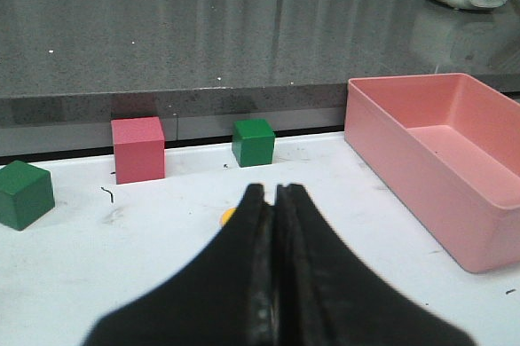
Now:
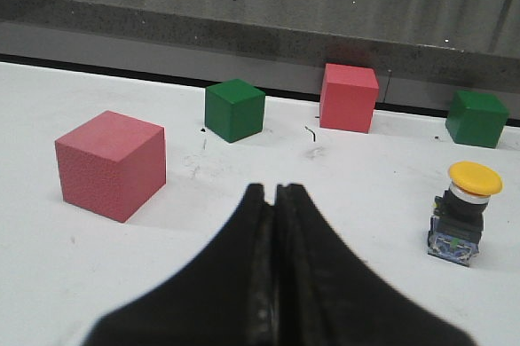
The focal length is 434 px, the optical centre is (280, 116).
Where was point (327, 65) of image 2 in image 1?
[113, 122]
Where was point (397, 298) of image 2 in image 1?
on the gripper
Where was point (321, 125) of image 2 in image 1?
[118, 182]
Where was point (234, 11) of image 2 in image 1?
[0, 80]
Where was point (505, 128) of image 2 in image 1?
[279, 140]
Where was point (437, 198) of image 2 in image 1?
hidden
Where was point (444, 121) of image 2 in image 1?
[230, 146]
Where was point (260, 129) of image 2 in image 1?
[53, 205]
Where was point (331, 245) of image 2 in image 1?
on the gripper
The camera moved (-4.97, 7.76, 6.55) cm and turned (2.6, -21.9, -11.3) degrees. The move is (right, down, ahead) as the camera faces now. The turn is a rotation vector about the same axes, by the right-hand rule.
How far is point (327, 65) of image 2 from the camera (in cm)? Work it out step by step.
In image 1: (113, 122)
Lens distortion: small
With the camera's turn undone = (113, 122) rotated by (-2.6, 21.9, 11.3) degrees = (285, 126)
Parallax in y = 126 - 65 = 61 px
Pixels from centre = 126 - 116 = 10 px
Depth = (focal length * move down - pixels from centre * move ahead) / parallax = (434 * 7.76 - 10 * 6.55) / 61 = (3367.84 - 65.5) / 61 = 3302.34 / 61 = 54.1 cm
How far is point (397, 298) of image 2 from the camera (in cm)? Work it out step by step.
In image 1: it moves with the camera, so can't triangulate
Estimated depth ≈ 6.6 cm
